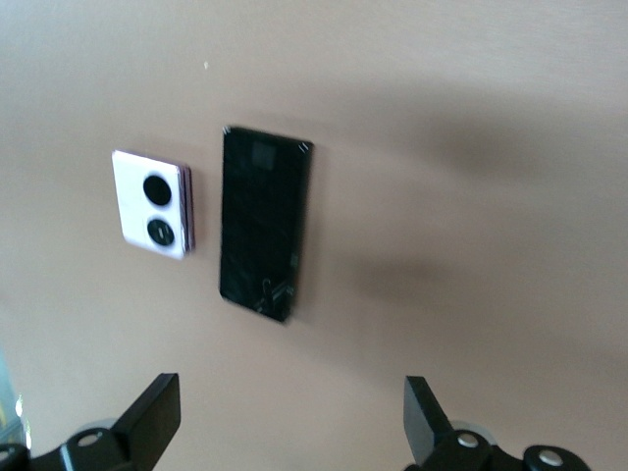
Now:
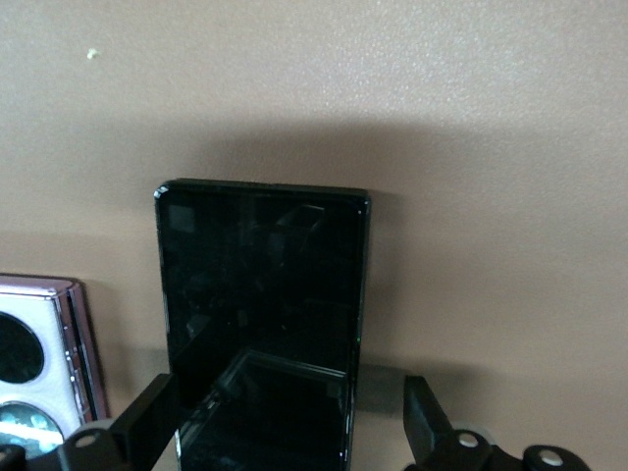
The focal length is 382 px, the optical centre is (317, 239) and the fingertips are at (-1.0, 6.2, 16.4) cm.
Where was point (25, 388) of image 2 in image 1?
[162, 210]
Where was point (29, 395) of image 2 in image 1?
[163, 214]
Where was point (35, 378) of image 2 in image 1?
[167, 205]
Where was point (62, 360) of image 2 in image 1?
[178, 201]
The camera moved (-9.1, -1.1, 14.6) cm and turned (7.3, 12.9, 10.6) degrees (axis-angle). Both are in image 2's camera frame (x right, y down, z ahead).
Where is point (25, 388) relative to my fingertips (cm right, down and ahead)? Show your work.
In image 1: (162, 210)
Lens distortion: small
Without the rotation = (162, 210) rotated by (-7.3, -12.9, -10.6) degrees = (51, 300)
Disparity in y = 300 - 388 = -88 px
Pixels from centre = 300 - 239 = 61 px
Depth = (focal length × move down - pixels from centre × move ahead) / disparity = (382 × (-1.1) - 61 × 14.6) / (-88) = (-420.2 - 890.6) / (-88) = -1310.8 / (-88) = 14.9 cm
Right of the camera = (x - centre x) × depth / focal length = (25 - 317) × 14.9 / 382 = -11.4 cm
Down from the camera = (y - centre y) × depth / focal length = (388 - 239) × 14.9 / 382 = 5.8 cm
Offset = (right, down, depth) - fingertips = (-11.4, 5.8, 14.9) - (-1.0, 6.2, 16.4) = (-10.4, -0.4, -1.5) cm
Between the fingers? no
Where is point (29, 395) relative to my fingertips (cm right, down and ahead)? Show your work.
In image 1: (163, 214)
Lens distortion: small
Without the rotation = (163, 214) rotated by (-7.3, -12.9, -10.6) degrees = (53, 304)
Disparity in y = 304 - 395 = -91 px
Pixels from centre = 304 - 239 = 65 px
Depth = (focal length × move down - pixels from centre × move ahead) / disparity = (382 × (-1.1) - 65 × 14.6) / (-91) = (-420.2 - 949) / (-91) = -1369.2 / (-91) = 15.0 cm
Right of the camera ≈ -11.4 cm
Down from the camera ≈ 6.3 cm
Offset = (right, down, depth) - fingertips = (-11.4, 6.3, 15.0) - (-1.0, 6.2, 16.4) = (-10.4, 0.1, -1.4) cm
Between the fingers? no
